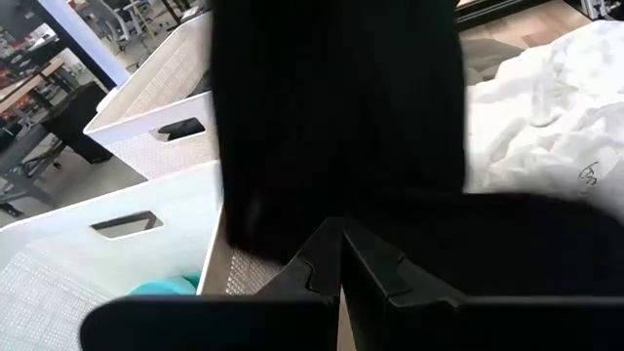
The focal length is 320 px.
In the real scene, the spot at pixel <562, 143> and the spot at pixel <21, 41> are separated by 187.3 inches, point to point.
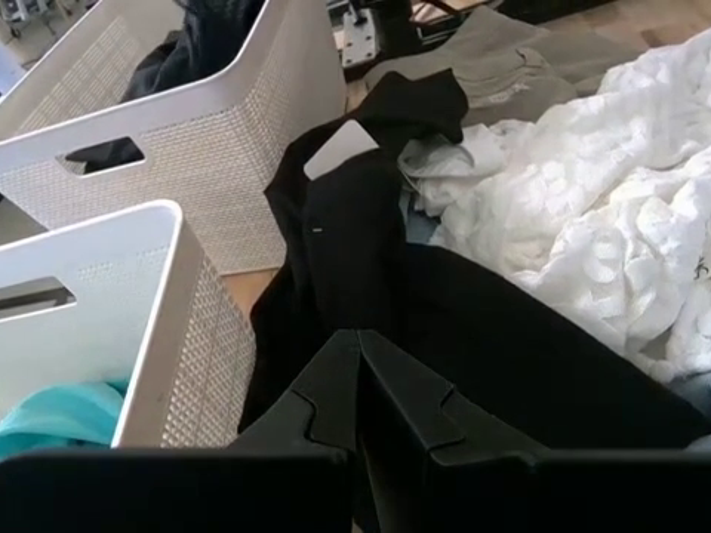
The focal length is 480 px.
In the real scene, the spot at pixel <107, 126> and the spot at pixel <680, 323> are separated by 15.4 inches, point to point.
